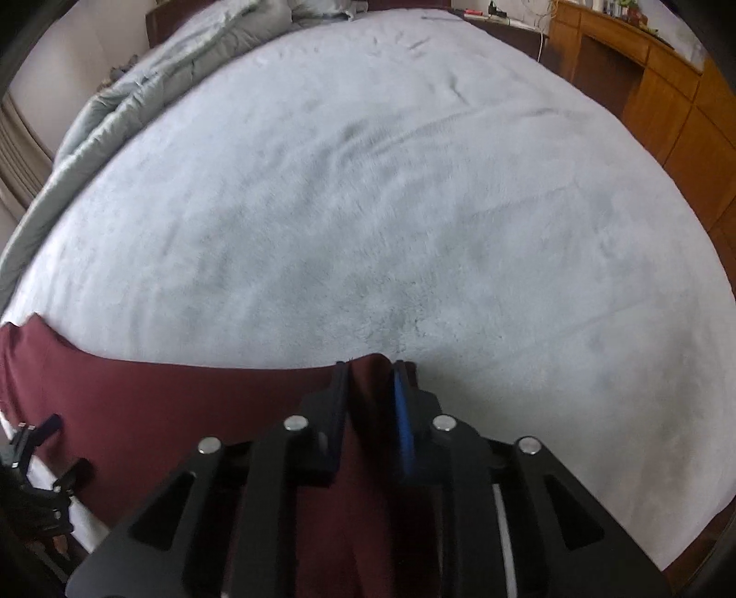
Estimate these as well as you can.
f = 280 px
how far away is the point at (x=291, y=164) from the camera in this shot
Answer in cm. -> approximately 22.0 cm
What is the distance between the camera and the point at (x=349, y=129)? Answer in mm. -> approximately 232 mm
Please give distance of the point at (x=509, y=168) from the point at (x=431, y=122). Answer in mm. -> approximately 91 mm
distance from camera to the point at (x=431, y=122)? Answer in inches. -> approximately 8.5 in
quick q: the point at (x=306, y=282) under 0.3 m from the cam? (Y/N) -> Y
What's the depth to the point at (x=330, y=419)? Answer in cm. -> approximately 8.0 cm
